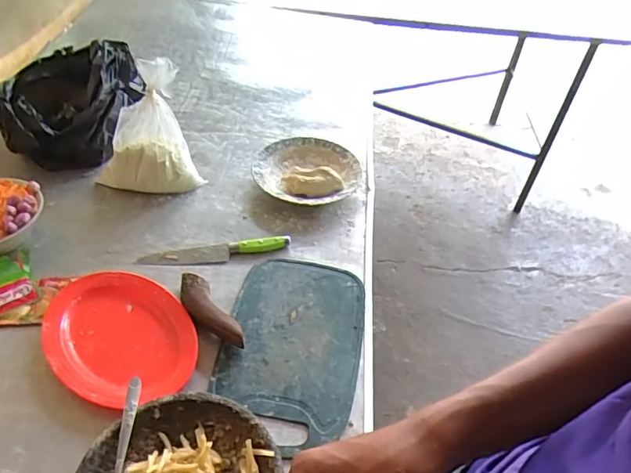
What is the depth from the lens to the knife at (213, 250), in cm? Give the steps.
Edges: (139, 264), (289, 243)
Actual size across the line of sight ≈ 24.1 cm
Size in the image = √((289 − 139)² + (264 − 243)²) = 151 px
Focal length ≈ 490 px
Distance from the camera = focal length × actual size / size in the image = 490 × 24.1 / 151 = 78.2 cm
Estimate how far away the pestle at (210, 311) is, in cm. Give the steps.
Edges: (184, 272), (241, 348)
Actual size across the line of sight ≈ 13.1 cm
Size in the image = √((241 − 184)² + (348 − 272)²) = 95 px
Distance from the camera = focal length × actual size / size in the image = 490 × 13.1 / 95 = 67.6 cm
